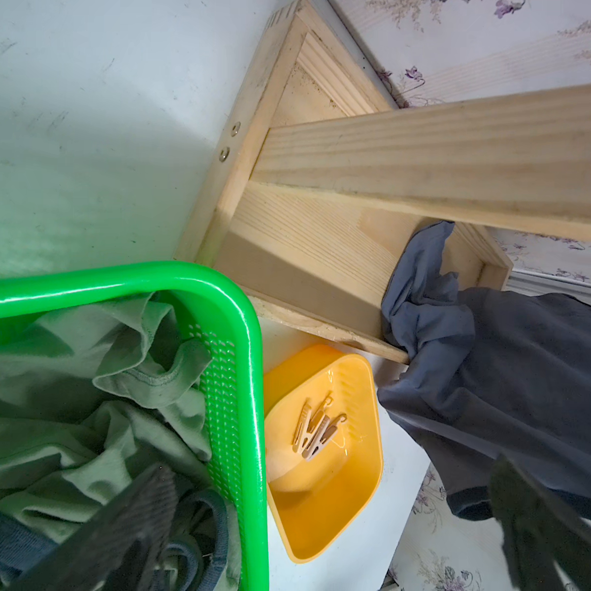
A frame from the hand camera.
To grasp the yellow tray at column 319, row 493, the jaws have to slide left.
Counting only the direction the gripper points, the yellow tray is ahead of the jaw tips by 9.5 inches.
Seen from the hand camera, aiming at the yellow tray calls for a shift down.
